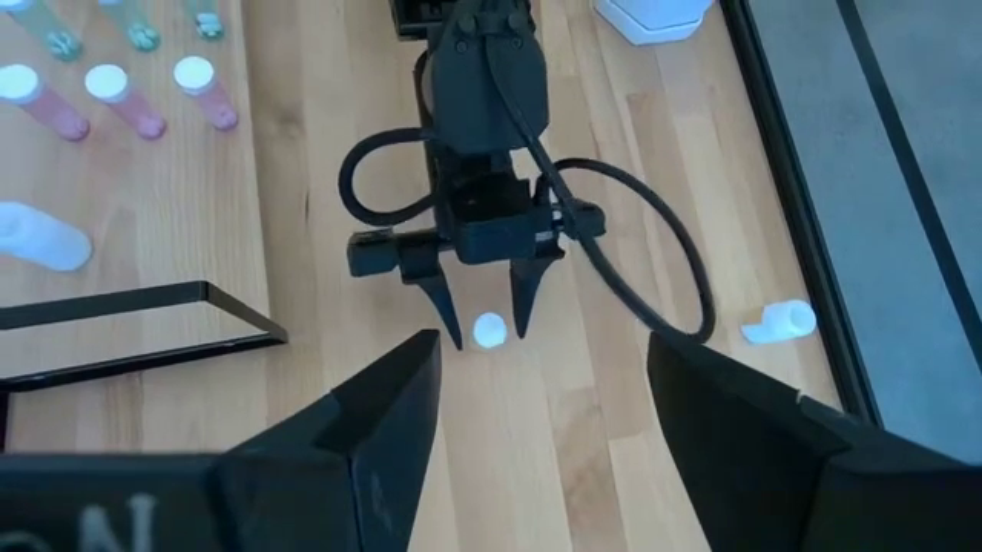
1. If the white cap near [192, 69] were shoved to the right across the picture, would it head toward the middle or the edge?
The middle
2. If y grows downward from the top of the photo, does the white cap near [192, 69] have a smaller y than the bottle near [46, 243]?
Yes
3. Zoomed in at the top of this image and scrolling down, which of the bottle near [46, 243] or the white cap near [192, 69] comes into view first?
The white cap
